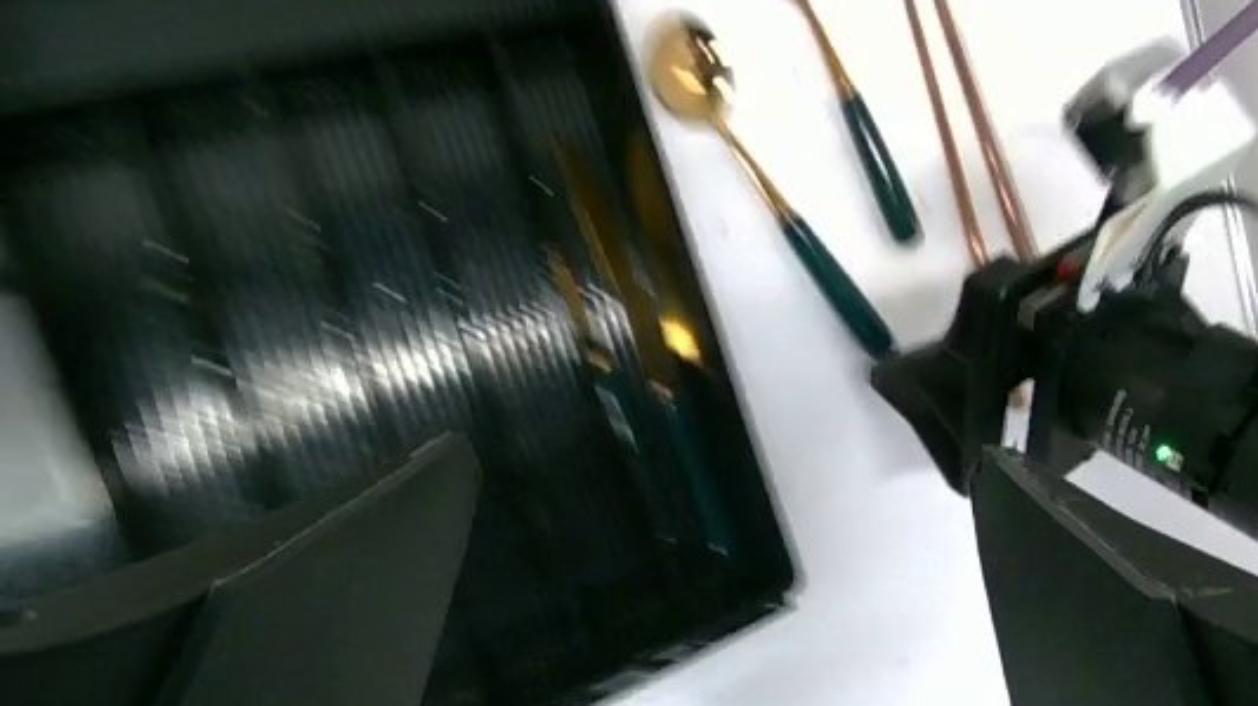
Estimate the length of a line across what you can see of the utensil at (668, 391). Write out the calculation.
Real span ≈ 18.2 cm
Edge pixels: (570, 147), (731, 548)
Span in pixels = √((731 − 570)² + (548 − 147)²) = 432 px
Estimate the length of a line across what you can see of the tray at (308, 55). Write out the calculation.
Real span ≈ 22.3 cm
Edge pixels: (58, 366), (660, 172)
Span in pixels = √((660 − 58)² + (366 − 172)²) = 632 px
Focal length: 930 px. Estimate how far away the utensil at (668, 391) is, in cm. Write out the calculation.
Depth = focal length × real span / span in pixels = 930 × 18.2 / 432 = 39.2 cm
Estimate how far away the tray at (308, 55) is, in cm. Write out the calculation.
Depth = focal length × real span / span in pixels = 930 × 22.3 / 632 = 32.8 cm
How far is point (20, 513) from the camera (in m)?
0.303
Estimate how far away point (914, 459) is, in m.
0.467
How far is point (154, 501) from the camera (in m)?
0.315
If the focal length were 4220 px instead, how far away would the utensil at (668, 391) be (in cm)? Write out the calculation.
Depth = focal length × real span / span in pixels = 4220 × 18.2 / 432 = 177.8 cm
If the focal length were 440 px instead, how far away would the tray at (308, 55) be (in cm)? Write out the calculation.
Depth = focal length × real span / span in pixels = 440 × 22.3 / 632 = 15.5 cm
